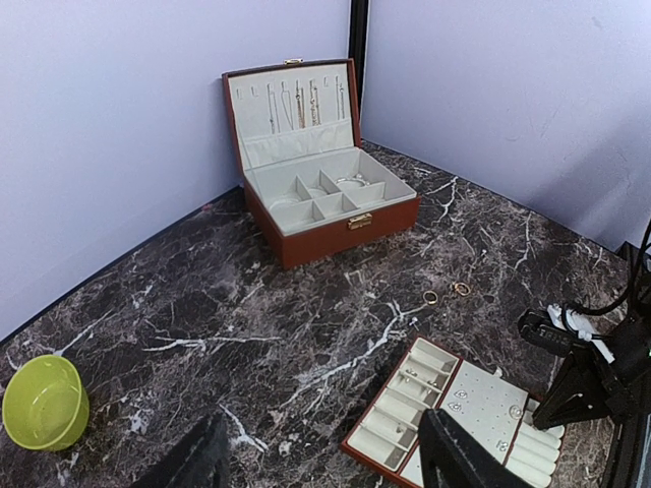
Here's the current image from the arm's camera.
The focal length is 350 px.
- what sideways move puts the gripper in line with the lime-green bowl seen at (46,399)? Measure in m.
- 0.319 metres left.
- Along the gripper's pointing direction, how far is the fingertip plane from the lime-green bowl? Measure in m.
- 0.132 metres.
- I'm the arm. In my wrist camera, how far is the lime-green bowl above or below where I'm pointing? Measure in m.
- 0.196 metres down.
